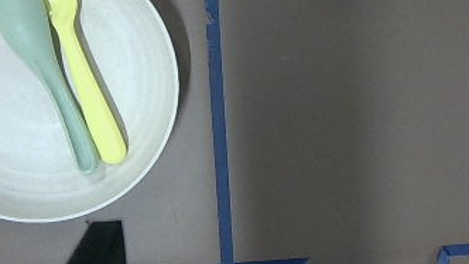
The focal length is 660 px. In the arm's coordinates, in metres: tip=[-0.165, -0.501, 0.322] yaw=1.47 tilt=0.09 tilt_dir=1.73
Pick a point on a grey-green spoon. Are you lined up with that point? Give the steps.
Grey-green spoon: at (16, 0)
Going straight down, the gripper lands at: (261, 48)
Gap right in the picture ≈ -0.162 m
Gap up in the picture ≈ 0.039 m
Picture right, in the arm's axes = (cos(yaw), sin(yaw)) = (cos(1.47), sin(1.47)) = (0.101, 0.995)
Picture up, in the arm's axes = (-sin(yaw), cos(yaw)) = (-0.995, 0.101)
Move = gap right × picture right + gap up × picture up = -0.162 × (0.101, 0.995) + 0.039 × (-0.995, 0.101) = (-0.055, -0.157) m
Target = tip + move = (-0.165, -0.501) + (-0.055, -0.157) = (-0.220, -0.658) m
Length of the move = √((-0.055)² + (-0.157)²) = 0.166 m
Lined up (within 0.02 m)? 0.166 ≥ 0.02, so no
